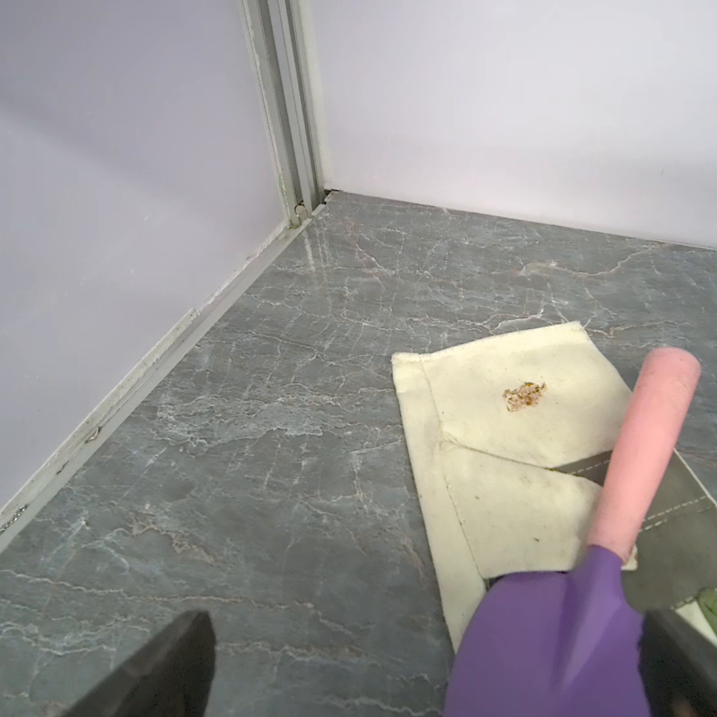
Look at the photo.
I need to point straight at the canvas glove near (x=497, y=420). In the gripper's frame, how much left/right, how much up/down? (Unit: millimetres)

right by 42mm, then down by 32mm

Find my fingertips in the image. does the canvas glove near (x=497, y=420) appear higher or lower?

higher

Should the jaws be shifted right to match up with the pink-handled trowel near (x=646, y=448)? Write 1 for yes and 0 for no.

1

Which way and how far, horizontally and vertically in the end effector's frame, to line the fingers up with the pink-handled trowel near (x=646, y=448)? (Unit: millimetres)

right by 101mm, then down by 23mm

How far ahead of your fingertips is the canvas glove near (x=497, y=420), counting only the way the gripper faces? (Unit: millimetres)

136mm

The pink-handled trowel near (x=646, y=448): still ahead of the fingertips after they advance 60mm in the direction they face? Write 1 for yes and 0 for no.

1

